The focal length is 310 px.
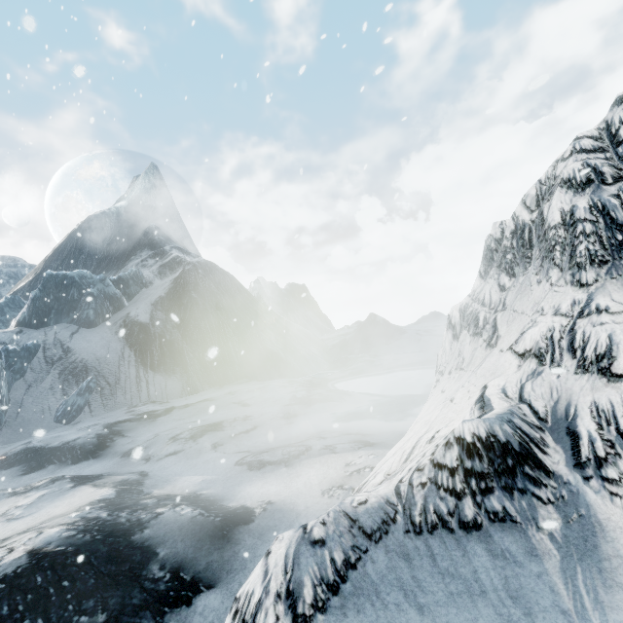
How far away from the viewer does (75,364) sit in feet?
56.9

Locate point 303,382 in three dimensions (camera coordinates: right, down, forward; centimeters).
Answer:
(-42, 357, 1576)

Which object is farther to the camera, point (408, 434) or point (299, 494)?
point (299, 494)

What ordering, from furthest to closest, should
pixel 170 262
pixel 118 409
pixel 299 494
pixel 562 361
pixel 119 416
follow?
pixel 170 262, pixel 118 409, pixel 119 416, pixel 299 494, pixel 562 361

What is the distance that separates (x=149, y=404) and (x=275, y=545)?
15.2 m

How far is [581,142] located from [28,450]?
1399 centimetres

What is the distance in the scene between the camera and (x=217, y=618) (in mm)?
2564

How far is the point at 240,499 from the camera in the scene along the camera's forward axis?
4.70m

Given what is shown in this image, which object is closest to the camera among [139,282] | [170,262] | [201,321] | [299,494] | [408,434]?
[408,434]

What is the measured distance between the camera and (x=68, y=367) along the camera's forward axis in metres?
17.2

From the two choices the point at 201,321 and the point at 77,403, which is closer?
the point at 77,403

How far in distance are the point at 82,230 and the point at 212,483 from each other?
44879mm

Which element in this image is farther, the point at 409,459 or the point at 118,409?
the point at 118,409

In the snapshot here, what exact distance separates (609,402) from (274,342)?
2194 centimetres

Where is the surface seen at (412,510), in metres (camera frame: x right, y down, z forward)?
(0.64, 1.26, 1.97)

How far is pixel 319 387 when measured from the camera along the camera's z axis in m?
14.0

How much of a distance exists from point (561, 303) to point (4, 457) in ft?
44.0

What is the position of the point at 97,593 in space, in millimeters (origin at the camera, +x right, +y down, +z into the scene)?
(-1878, 2477, 2738)

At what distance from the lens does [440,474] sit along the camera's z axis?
82.0 inches

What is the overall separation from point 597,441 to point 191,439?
8.45 meters

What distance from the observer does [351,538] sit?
6.05 feet

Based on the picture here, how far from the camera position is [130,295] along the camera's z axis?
25.1 m

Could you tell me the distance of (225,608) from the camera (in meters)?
2.65
